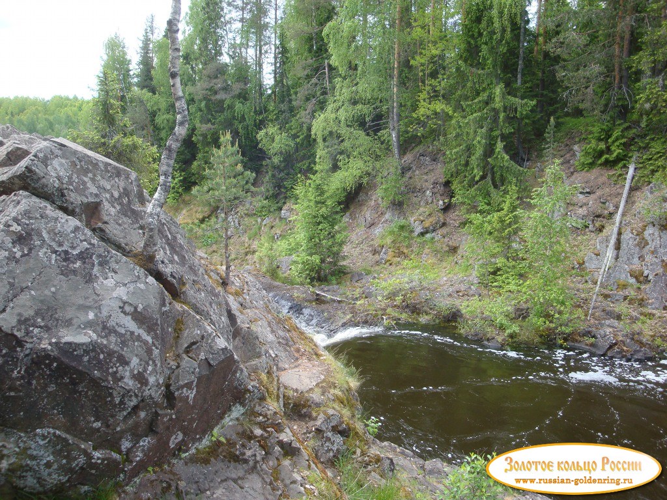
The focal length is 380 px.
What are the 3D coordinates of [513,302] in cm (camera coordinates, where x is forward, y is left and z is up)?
(1185, -558, -162)

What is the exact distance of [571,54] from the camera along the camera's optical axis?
15977 mm

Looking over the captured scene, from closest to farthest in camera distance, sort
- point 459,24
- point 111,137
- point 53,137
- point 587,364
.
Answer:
1. point 53,137
2. point 587,364
3. point 111,137
4. point 459,24

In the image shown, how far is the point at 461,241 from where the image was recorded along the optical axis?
1772 cm

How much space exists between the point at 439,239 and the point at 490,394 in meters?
10.7

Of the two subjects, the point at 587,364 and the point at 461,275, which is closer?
the point at 587,364

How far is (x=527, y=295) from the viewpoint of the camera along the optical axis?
1145 centimetres

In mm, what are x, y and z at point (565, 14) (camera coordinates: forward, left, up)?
(14156, -8566, 8710)

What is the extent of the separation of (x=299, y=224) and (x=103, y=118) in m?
8.78

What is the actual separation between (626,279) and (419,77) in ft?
46.7

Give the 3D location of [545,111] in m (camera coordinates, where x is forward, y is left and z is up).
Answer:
(18.56, -10.28, 6.75)

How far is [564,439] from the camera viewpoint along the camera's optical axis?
22.3 ft

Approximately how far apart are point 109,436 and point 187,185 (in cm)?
3232

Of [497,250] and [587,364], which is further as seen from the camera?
[497,250]

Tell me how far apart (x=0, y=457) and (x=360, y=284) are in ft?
47.5

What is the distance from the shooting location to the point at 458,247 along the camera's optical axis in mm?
17625

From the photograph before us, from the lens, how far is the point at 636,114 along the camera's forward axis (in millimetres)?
12961

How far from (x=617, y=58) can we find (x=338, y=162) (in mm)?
13833

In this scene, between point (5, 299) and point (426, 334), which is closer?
point (5, 299)

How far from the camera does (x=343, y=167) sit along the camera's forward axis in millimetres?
21594

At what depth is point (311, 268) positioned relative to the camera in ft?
56.5

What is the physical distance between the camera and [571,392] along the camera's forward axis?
8.41 metres

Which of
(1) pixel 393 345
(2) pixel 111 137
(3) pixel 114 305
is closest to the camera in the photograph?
(3) pixel 114 305
